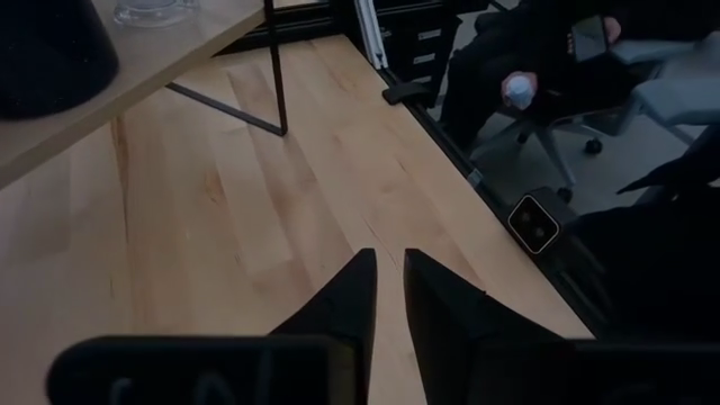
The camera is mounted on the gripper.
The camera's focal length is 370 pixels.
### If I'm looking through this camera, how far away is the spot at pixel (x=530, y=137)?
A. 34.4 inches
B. 65.7 inches
B

### Is the distance from the camera to the spot at pixel (x=219, y=86) smaller than the distance from the camera to the spot at pixel (x=162, y=54)?
A. No
B. Yes
A

### Is the spot at pixel (x=308, y=183) in front of the spot at pixel (x=456, y=29), as seen from the camera?
A. No
B. Yes
B

### Please tell me the depth of the spot at pixel (x=288, y=36) as seen from the camera.
A. 21.4 inches
B. 10.9 inches
A

### Report the depth value at the spot at pixel (x=128, y=228).
A. 2.8 inches
B. 28.4 inches
C. 6.1 inches
D. 13.1 inches
D

### In the actual world, the spot at pixel (x=162, y=54) is how far from the spot at pixel (x=219, y=86)?
A. 9.1 inches
B. 4.7 inches
C. 17.8 inches
D. 2.4 inches
A

### Could you tell me how far apart the spot at pixel (x=128, y=228) and the spot at pixel (x=308, y=183) really are?
A. 10.5 inches
B. 6.8 inches
C. 4.4 inches
D. 2.8 inches
B

